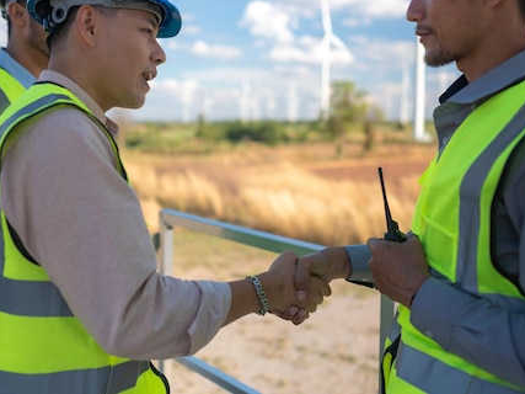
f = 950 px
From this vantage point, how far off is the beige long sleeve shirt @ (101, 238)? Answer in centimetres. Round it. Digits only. 155
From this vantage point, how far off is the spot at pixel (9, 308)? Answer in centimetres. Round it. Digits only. 162
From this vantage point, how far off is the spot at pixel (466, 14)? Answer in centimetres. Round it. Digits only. 165
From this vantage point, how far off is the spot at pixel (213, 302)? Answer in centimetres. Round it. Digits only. 168
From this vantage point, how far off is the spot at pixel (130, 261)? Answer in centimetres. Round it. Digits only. 156
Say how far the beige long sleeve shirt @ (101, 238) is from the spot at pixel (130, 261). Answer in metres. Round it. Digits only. 0.06
